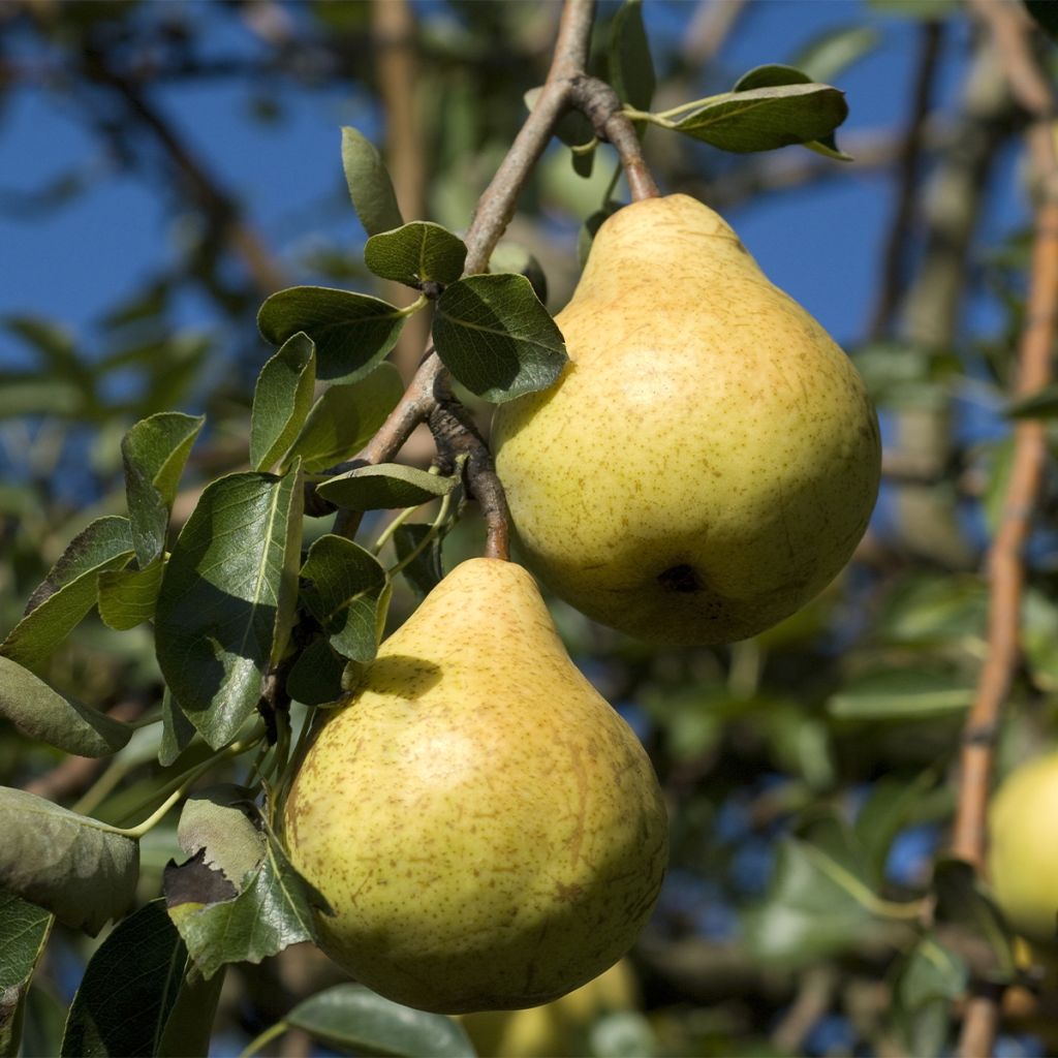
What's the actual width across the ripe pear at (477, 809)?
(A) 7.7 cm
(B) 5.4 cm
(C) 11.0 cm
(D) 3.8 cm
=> A
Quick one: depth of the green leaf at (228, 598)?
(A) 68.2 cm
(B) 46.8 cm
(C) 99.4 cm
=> B
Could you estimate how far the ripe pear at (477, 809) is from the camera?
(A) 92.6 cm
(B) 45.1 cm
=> B
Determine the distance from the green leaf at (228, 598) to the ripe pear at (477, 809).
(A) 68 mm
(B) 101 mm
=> A
